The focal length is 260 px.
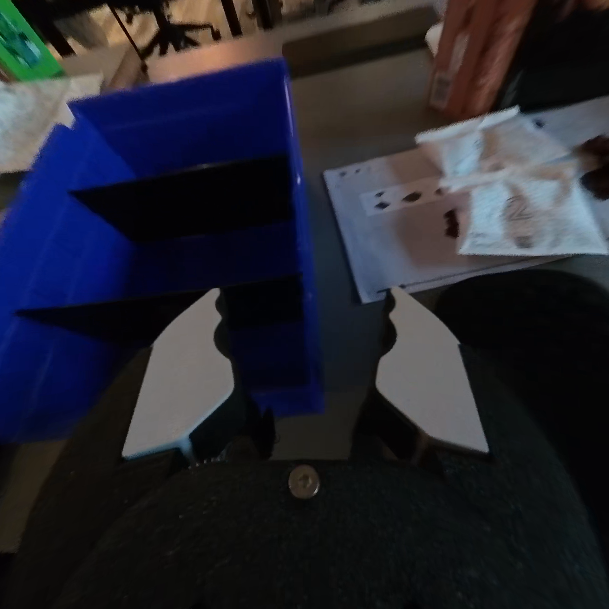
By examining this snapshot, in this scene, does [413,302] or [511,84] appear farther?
[511,84]

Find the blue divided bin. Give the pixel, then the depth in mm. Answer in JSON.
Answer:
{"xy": [184, 138], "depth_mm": 270}

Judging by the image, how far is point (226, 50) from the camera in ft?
1.572

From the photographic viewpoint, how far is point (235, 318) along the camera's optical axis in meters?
0.205

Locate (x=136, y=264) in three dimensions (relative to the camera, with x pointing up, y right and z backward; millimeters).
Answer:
(44, -185, -280)

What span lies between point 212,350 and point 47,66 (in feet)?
2.321

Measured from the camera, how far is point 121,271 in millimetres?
261

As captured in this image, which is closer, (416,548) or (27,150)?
(416,548)

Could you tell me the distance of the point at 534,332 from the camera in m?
0.181

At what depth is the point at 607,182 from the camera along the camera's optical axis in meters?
0.235

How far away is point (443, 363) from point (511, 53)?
0.335 m

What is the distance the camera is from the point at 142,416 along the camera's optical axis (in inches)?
2.61

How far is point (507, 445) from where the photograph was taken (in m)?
0.059

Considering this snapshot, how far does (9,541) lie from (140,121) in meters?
0.373

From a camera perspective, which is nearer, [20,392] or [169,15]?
[20,392]

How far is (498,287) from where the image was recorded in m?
0.198

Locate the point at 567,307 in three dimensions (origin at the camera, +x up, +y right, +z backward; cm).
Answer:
(-0.2, 18.9, -18.4)

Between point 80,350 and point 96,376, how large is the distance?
0.026 m
